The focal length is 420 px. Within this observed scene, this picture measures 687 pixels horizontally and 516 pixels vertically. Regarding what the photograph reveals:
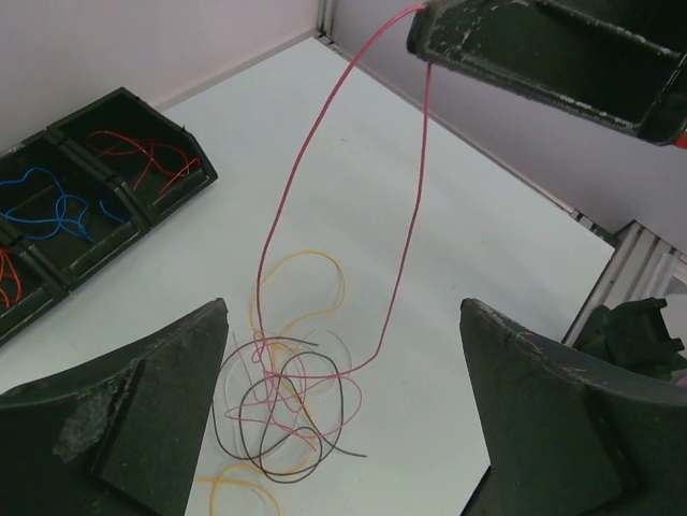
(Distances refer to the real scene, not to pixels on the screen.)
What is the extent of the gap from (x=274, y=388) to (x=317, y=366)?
0.058 metres

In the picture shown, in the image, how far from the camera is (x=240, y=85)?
29.88 inches

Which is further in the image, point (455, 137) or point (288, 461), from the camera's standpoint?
point (455, 137)

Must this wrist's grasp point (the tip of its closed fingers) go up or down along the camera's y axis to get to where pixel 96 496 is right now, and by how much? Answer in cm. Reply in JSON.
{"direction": "down", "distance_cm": 2.4}

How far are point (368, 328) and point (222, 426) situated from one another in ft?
0.699

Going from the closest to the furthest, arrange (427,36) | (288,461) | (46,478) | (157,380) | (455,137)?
(46,478) → (157,380) → (427,36) → (288,461) → (455,137)

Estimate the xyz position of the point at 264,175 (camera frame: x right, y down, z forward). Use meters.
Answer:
(-0.130, -0.134, 0.659)

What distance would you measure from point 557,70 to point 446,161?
0.633 m

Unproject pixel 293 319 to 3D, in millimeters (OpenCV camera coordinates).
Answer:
(-70, 76, 545)

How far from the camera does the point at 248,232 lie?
0.601m

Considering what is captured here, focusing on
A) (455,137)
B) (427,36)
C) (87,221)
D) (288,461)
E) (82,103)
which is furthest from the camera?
(455,137)

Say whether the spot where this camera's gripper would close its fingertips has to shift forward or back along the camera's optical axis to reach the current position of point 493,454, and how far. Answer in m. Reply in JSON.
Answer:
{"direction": "back", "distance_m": 0.031}

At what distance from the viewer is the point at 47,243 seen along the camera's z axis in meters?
0.534

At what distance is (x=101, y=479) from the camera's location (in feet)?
0.243

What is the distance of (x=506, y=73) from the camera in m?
0.128

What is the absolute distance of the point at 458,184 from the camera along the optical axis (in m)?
0.720

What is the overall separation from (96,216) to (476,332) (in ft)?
1.916

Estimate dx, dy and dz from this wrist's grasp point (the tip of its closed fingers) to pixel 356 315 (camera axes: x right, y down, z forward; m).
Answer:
(0.015, 0.055, 0.414)

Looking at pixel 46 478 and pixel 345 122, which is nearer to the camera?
pixel 46 478

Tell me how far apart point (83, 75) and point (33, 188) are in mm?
175

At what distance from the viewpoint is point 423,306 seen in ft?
1.924

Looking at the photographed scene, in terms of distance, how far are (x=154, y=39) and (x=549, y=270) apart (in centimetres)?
70.8

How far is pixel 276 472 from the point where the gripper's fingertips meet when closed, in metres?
0.377

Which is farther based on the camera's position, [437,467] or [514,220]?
[514,220]

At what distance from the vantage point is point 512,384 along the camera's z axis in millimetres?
104

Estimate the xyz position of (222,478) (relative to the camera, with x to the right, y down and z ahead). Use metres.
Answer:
(-0.132, 0.230, 0.441)

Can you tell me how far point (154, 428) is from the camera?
0.094 m
